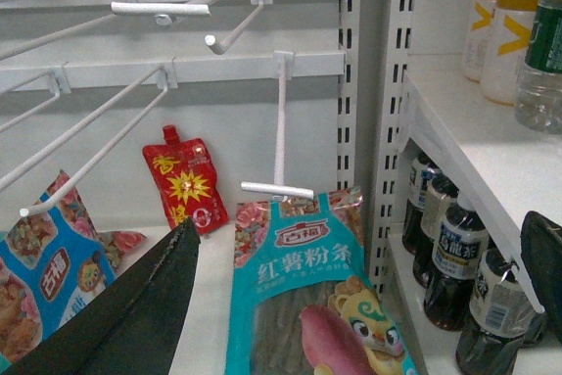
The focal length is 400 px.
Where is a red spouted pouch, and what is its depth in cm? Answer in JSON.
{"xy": [181, 166], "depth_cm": 56.1}
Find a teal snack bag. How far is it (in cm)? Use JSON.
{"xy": [307, 313], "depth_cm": 42.1}
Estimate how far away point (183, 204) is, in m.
0.57
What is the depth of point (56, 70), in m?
0.45
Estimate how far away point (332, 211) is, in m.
0.58
